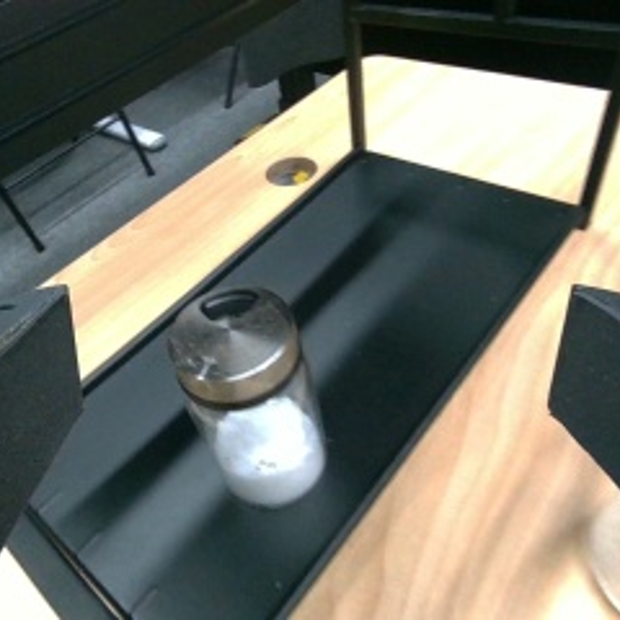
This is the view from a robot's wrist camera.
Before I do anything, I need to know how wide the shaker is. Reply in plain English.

The shaker: about 0.050 m.

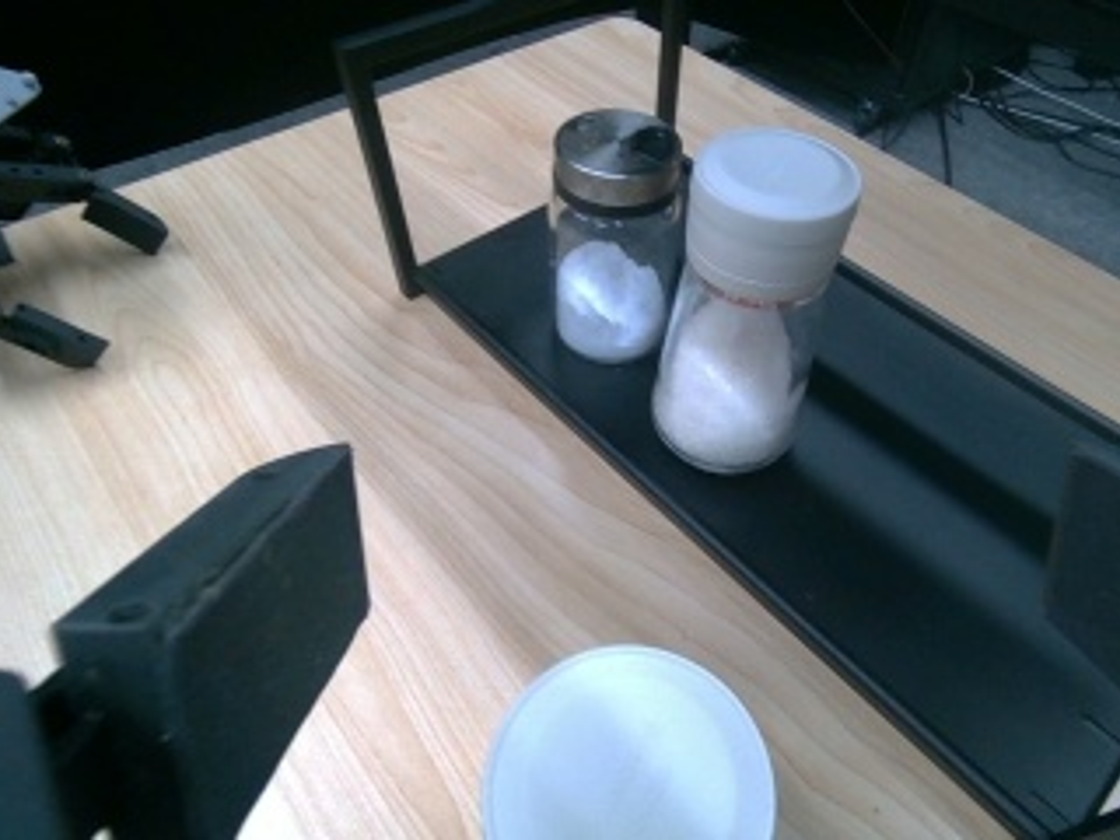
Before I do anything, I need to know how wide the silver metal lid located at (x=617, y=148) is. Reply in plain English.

The silver metal lid located at (x=617, y=148): about 0.049 m.

